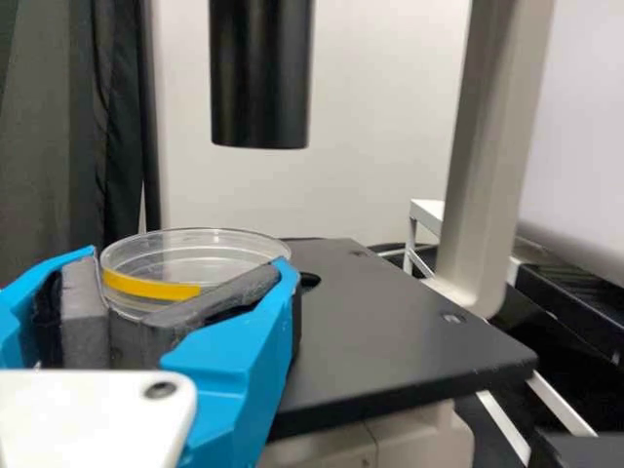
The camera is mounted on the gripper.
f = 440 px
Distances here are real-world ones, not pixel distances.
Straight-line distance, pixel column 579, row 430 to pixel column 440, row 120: 30 inches.
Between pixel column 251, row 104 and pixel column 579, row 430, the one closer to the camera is pixel column 251, row 104.
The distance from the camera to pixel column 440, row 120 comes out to 37 inches.
